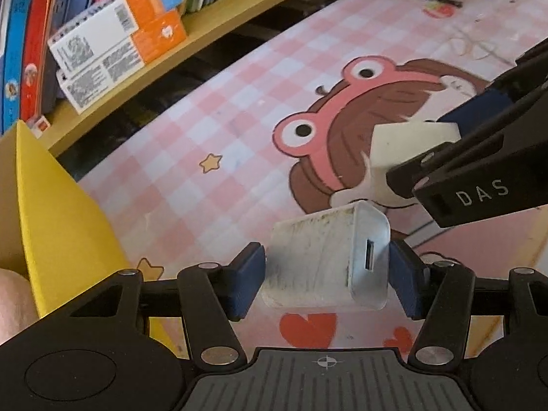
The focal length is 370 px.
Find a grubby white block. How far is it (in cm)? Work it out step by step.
Location: (326, 258)
Edge pixels: (323, 310), (328, 209)
Size in pixels = √((328 - 323)² + (310 - 209)²) = 101 px
Physical size ≈ 4.0 cm
Distance from the camera = focal length × physical size / size in pixels = 370 × 4.0 / 101 = 14.7 cm
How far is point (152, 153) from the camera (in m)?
0.31
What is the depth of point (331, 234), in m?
0.14
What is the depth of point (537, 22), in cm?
35.8
